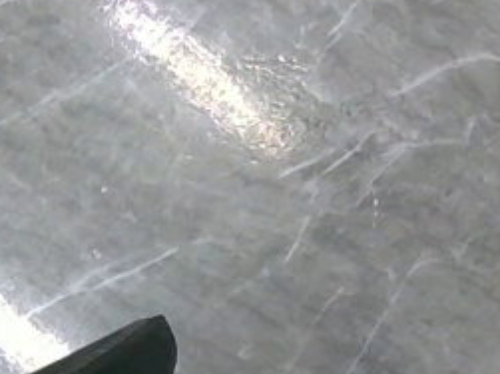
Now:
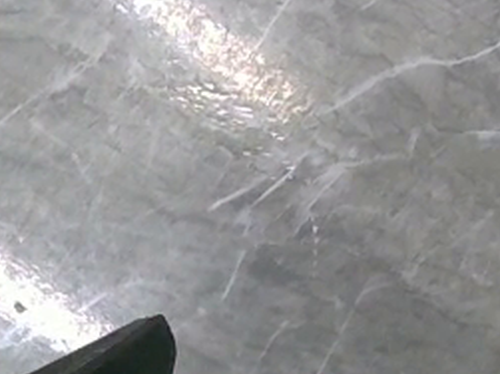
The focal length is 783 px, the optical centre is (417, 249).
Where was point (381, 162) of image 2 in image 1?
[440, 145]
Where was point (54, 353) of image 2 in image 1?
[124, 301]
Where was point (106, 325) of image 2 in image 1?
[175, 278]
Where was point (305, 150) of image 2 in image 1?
[372, 128]
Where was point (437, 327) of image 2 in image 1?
[480, 304]
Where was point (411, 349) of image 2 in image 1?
[455, 323]
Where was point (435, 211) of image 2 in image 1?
[485, 195]
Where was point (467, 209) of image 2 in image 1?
out of view
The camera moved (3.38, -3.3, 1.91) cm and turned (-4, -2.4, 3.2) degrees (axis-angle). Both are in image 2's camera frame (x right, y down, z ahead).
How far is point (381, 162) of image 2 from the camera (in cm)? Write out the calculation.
Same point in image 1: (440, 145)
Lens distortion: small
Corrected for the turn = (440, 145) rotated by (4, 2.4, -3.2) degrees = (466, 86)
Parallax in x = 466 - 381 = 85 px
Pixels from centre = 466 - 417 = 49 px
Depth = (focal length * move right - pixels from centre * move ahead) / parallax = (783 * 3.38 - 49 * 1.91) / 85 = (2646.54 - 93.59) / 85 = 2552.95 / 85 = 30.0 cm
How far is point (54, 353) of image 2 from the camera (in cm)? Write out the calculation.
Same point in image 1: (124, 301)
Lens distortion: small
Corrected for the turn = (124, 301) rotated by (4, 2.4, -3.2) degrees = (163, 261)
Parallax in x = 163 - 54 = 109 px
Pixels from centre = 163 - 417 = -254 px
Depth = (focal length * move right - pixels from centre * move ahead) / parallax = (783 * 3.38 - (-254) * 1.91) / 109 = (2646.54 - (-485.14)) / 109 = 3131.68 / 109 = 28.7 cm
